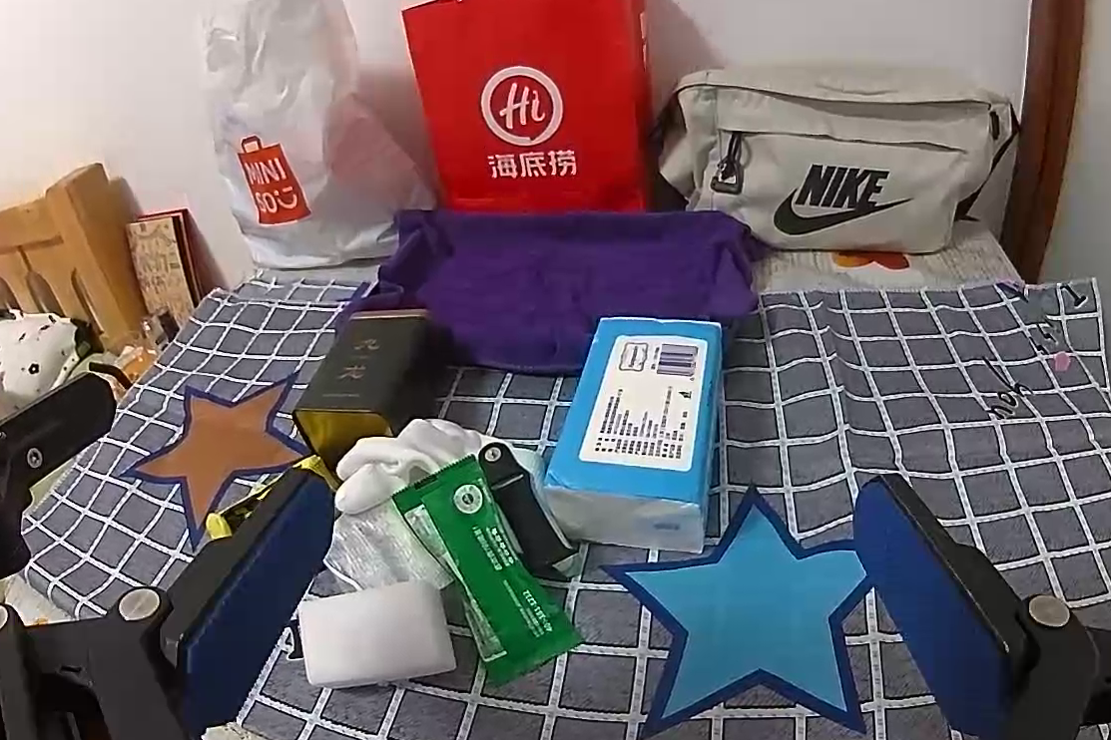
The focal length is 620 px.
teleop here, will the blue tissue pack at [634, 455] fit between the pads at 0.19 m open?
Yes
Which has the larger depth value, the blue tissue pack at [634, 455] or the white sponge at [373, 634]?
Farther: the blue tissue pack
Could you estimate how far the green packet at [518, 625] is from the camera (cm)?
I'd say 29.9 cm.
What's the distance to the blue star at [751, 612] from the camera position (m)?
Somewhere near 0.300 m.
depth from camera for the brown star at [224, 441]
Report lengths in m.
0.448 m from the camera.
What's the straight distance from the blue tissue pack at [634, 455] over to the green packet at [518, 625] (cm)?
Close to 11.7 cm.
